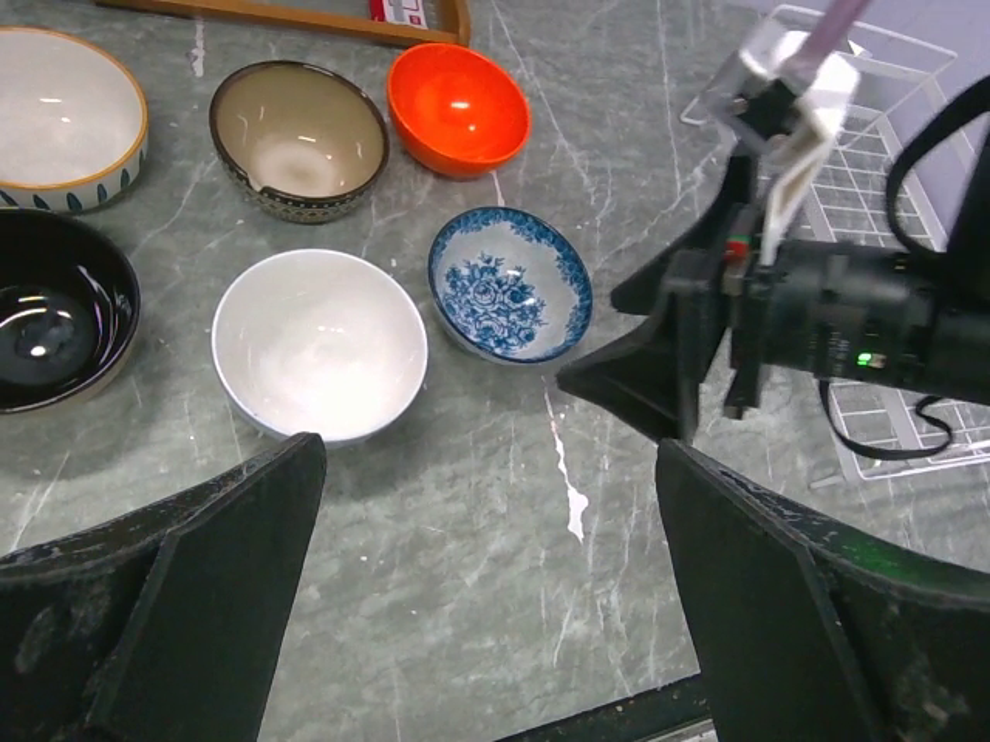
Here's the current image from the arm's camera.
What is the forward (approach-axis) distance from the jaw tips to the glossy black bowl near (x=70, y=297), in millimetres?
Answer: around 167 mm
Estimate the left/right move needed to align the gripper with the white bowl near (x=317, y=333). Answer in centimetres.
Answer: left 11.6 cm
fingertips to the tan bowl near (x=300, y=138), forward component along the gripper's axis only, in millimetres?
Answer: around 326 mm
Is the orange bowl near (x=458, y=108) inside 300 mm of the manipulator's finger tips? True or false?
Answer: false
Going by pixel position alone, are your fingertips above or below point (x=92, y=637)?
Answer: above
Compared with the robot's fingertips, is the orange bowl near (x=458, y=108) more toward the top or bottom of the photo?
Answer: top
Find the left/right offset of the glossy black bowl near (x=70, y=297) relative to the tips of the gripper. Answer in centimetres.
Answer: left 24.3 cm
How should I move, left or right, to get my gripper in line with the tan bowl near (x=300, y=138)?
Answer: left
